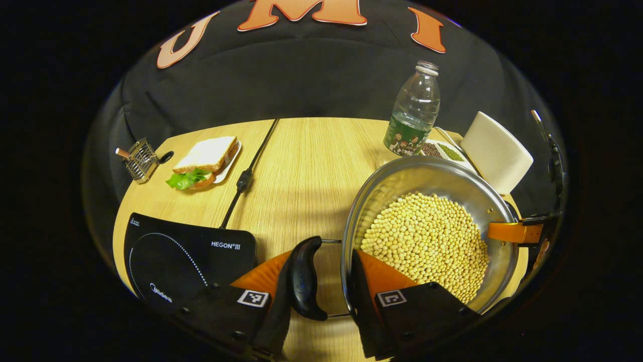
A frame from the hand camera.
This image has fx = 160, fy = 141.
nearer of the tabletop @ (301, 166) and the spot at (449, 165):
The spot at (449, 165).
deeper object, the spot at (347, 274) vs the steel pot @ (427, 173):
The steel pot @ (427, 173).
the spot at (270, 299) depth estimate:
6.1 cm.
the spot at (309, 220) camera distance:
19.7 cm.
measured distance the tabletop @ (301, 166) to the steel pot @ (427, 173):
19.5 cm.
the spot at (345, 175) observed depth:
25.4 cm.
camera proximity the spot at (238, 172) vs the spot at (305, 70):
The spot at (238, 172).
